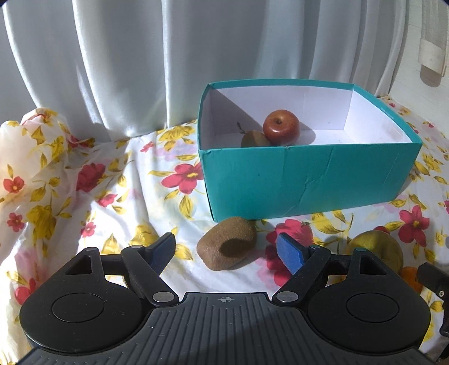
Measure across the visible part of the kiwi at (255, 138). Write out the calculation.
Real size ≈ 3.9 cm
Opposite edges: (242, 139), (266, 138)
Size in the image = √((266 - 242)² + (139 - 138)²) = 24 px
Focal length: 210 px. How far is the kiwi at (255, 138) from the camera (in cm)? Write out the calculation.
Depth = focal length × real size / size in the image = 210 × 3.9 / 24 = 34.1 cm
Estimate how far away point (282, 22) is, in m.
0.33
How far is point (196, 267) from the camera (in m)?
0.22
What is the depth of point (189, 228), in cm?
25.6
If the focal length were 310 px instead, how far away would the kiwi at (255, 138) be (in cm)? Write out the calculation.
Depth = focal length × real size / size in the image = 310 × 3.9 / 24 = 50.4 cm
